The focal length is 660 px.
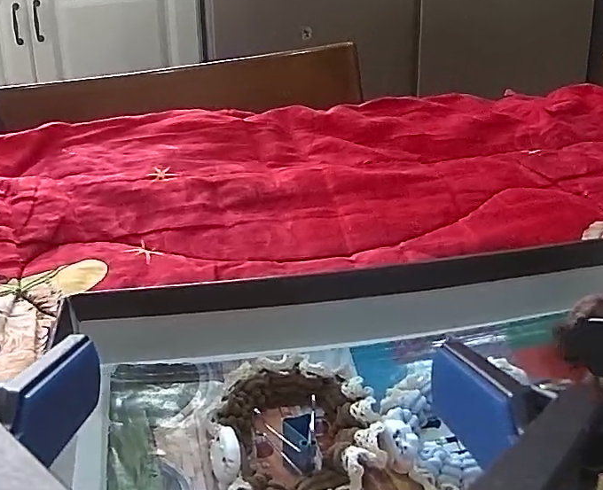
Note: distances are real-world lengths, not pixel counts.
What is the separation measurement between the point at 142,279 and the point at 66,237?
0.238 ft

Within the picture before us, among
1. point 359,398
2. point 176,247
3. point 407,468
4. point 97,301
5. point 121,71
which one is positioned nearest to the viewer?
point 407,468

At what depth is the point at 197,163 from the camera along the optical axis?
467 millimetres

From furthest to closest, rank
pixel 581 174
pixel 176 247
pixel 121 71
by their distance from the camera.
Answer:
pixel 121 71 → pixel 581 174 → pixel 176 247

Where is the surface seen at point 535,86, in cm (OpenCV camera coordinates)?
(56.2, -37.0, 147.9)

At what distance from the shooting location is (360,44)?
53.66 inches

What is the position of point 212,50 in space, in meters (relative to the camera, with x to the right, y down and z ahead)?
(-0.187, -0.409, 1.344)

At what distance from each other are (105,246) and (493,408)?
30.7 centimetres

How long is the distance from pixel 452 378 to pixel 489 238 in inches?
10.22

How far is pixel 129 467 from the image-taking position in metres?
0.24

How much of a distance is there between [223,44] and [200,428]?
117.9 centimetres

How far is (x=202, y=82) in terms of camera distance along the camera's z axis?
0.70 meters

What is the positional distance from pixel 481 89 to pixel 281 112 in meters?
1.04

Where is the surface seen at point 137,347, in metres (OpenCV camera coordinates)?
(-0.071, 0.046, 0.282)

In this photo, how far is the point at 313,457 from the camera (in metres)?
0.22

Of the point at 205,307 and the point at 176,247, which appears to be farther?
the point at 176,247

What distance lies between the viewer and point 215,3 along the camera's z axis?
1.27 m

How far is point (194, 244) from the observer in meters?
0.39

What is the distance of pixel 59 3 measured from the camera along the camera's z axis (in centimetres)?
153.6

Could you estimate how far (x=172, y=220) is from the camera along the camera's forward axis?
40.5cm

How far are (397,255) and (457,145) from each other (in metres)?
0.17

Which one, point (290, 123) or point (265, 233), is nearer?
point (265, 233)
